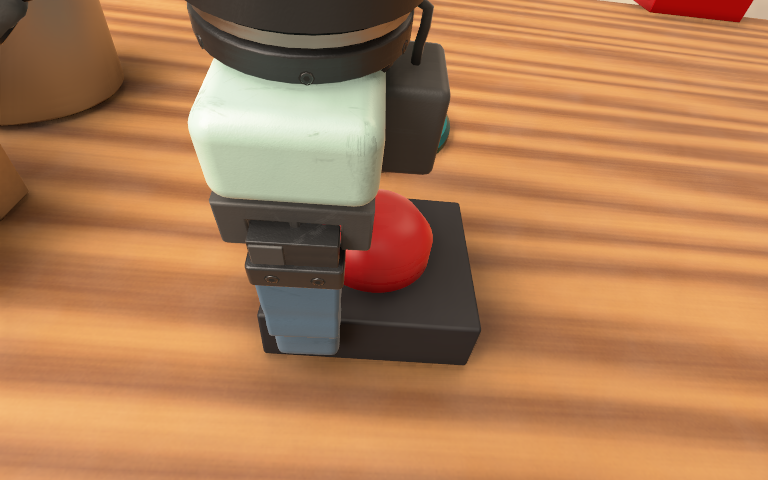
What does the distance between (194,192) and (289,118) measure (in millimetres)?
242

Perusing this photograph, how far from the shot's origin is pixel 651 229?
1.103ft

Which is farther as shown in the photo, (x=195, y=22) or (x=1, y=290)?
(x=1, y=290)

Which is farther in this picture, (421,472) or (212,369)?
(212,369)

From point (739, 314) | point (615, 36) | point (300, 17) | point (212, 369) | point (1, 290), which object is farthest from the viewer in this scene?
point (615, 36)

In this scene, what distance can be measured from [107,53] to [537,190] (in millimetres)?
396

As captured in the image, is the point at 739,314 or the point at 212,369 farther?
the point at 739,314

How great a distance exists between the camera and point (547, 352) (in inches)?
9.68

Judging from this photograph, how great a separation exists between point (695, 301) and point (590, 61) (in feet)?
1.392

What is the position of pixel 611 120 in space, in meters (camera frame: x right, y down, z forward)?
(0.248, -0.130, 0.466)

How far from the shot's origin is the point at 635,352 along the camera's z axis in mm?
252

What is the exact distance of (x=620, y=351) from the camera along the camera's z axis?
0.251m

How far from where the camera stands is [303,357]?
0.229 m

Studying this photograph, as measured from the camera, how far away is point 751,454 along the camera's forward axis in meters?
0.214

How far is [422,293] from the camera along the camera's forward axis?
0.223m

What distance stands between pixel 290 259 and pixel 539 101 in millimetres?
435

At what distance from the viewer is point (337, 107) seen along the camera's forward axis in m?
0.107

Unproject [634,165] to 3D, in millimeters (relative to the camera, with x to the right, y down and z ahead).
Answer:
(236, -70, 403)

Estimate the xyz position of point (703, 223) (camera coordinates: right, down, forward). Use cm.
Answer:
(26.0, -1.3, 34.8)

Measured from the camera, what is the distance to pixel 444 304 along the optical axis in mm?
219

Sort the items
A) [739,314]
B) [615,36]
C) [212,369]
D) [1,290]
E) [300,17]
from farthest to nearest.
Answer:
[615,36] → [739,314] → [1,290] → [212,369] → [300,17]

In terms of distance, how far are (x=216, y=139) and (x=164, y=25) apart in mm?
547

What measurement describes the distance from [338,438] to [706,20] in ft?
3.299
